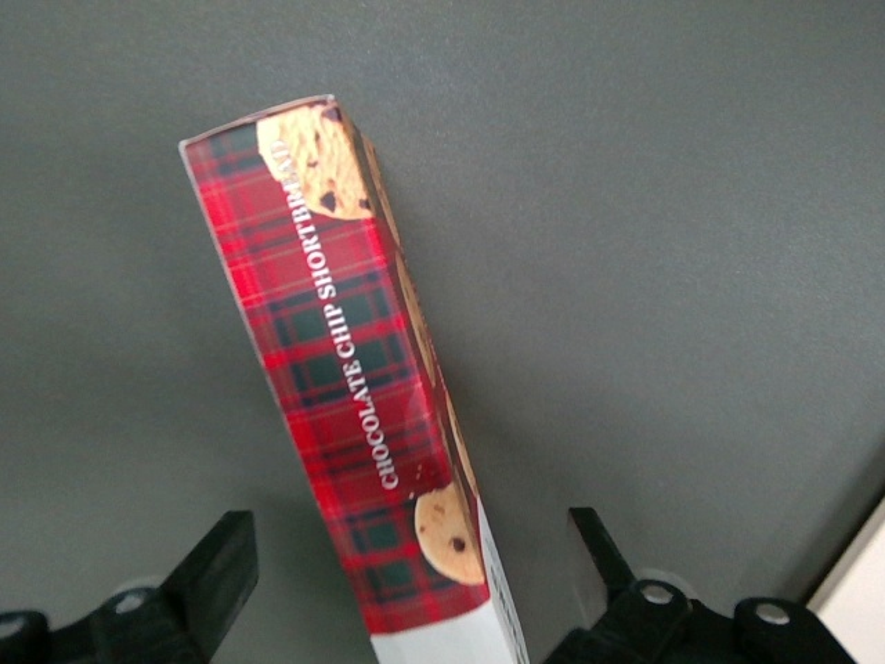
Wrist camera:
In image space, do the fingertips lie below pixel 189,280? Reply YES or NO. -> YES
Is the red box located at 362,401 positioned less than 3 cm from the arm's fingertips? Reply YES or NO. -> NO
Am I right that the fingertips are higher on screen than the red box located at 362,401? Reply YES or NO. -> NO
